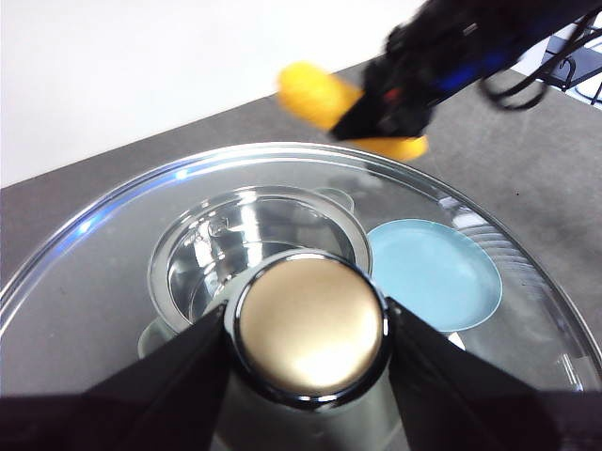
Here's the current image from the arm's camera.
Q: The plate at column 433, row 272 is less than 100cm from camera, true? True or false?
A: True
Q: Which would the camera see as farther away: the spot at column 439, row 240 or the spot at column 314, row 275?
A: The spot at column 439, row 240
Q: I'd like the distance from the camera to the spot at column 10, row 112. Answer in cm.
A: 68.0cm
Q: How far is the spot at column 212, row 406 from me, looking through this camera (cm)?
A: 11.3cm
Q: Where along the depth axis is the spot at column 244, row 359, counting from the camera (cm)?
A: 10.0cm
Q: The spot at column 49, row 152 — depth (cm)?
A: 75.8cm
